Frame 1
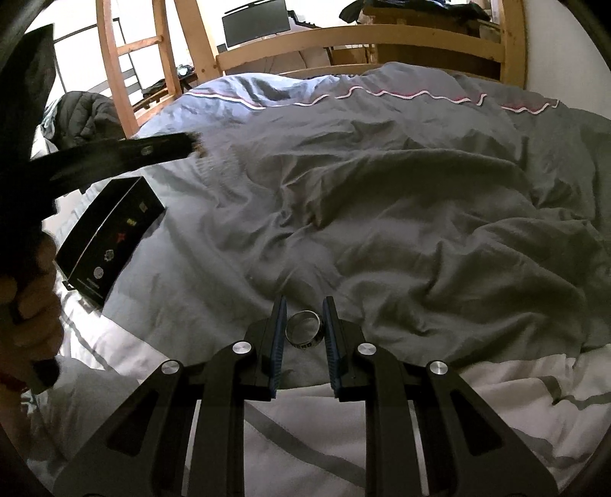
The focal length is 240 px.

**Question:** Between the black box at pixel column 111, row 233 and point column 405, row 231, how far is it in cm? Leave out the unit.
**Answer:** 32.9

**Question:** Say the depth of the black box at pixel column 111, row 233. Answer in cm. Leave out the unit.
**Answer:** 22.2

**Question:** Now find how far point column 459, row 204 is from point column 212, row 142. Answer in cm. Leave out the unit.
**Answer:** 40.2

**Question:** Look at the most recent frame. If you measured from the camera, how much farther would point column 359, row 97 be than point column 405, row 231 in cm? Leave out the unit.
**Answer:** 15.1

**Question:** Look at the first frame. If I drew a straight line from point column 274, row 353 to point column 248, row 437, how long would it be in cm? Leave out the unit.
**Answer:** 6.0

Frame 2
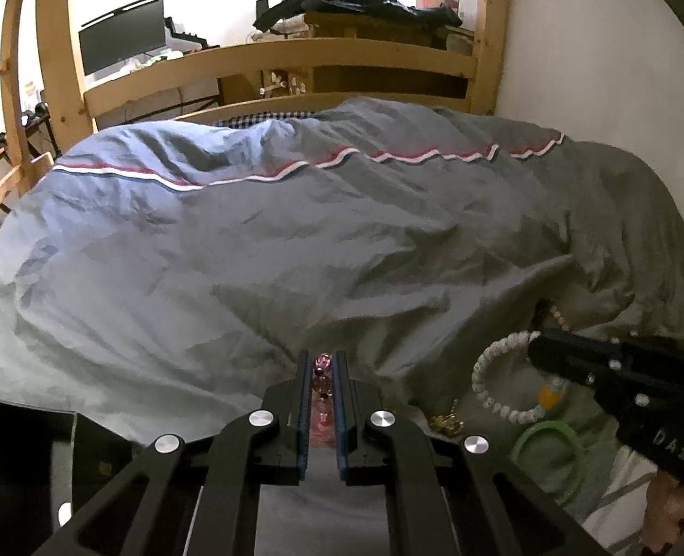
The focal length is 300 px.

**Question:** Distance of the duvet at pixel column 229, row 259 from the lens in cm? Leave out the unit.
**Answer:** 25.9

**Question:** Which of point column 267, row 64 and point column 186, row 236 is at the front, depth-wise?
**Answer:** point column 186, row 236

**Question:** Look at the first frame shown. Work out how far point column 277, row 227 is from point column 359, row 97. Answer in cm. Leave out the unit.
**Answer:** 29.1

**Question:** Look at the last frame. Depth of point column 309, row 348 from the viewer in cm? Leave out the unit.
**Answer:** 21.0

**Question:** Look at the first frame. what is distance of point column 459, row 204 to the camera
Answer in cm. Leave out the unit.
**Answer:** 19.2

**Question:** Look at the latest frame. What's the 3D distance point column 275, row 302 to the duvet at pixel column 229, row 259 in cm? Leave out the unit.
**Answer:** 7.6

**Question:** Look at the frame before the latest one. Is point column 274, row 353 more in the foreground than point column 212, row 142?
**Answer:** Yes

